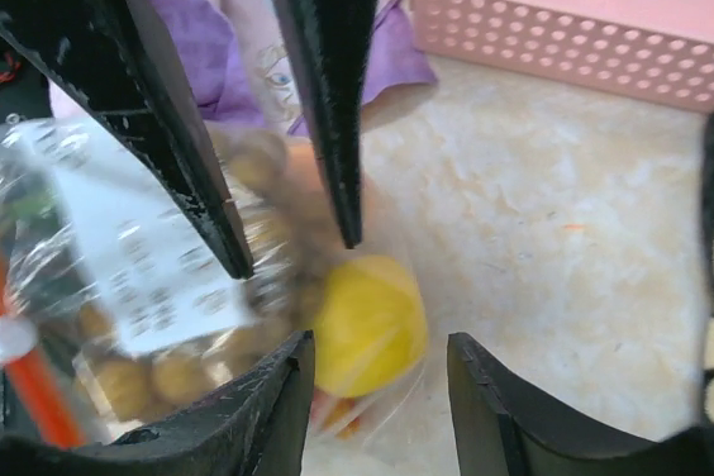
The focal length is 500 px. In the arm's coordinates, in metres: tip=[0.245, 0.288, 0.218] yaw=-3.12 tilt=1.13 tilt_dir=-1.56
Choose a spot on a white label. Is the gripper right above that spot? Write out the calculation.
White label: at (165, 291)
Where the gripper would land: (380, 364)
Error right in the picture ≈ -0.083 m
Error up in the picture ≈ 0.022 m
Picture right, in the arm's axes = (cos(yaw), sin(yaw)) = (cos(-3.12), sin(-3.12)) = (-1.000, -0.022)
Picture up, in the arm's axes = (-sin(yaw), cos(yaw)) = (0.022, -1.000)
Move = error right × picture right + error up × picture up = -0.083 × (-1.000, -0.022) + 0.022 × (0.022, -1.000) = (0.083, -0.020) m
Goal = tip + move = (0.245, 0.288) + (0.083, -0.020) = (0.328, 0.268) m
Length of the move = √(0.083² + (-0.020)²) = 0.085 m
Lined up (within 0.02 m)? 0.085 ≥ 0.02, so no
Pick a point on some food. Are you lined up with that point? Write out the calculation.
Food: at (371, 333)
Where the gripper would land: (380, 364)
Error right in the picture ≈ -0.005 m
Error up in the picture ≈ 0.013 m
Picture right, in the arm's axes = (cos(yaw), sin(yaw)) = (cos(-3.12), sin(-3.12)) = (-1.000, -0.022)
Picture up, in the arm's axes = (-sin(yaw), cos(yaw)) = (0.022, -1.000)
Move = error right × picture right + error up × picture up = -0.005 × (-1.000, -0.022) + 0.013 × (0.022, -1.000) = (0.005, -0.013) m
Goal = tip + move = (0.245, 0.288) + (0.005, -0.013) = (0.250, 0.275) m
Length of the move = √(0.005² + (-0.013)²) = 0.014 m
Lined up (within 0.02 m)? 0.014 < 0.02, so yes
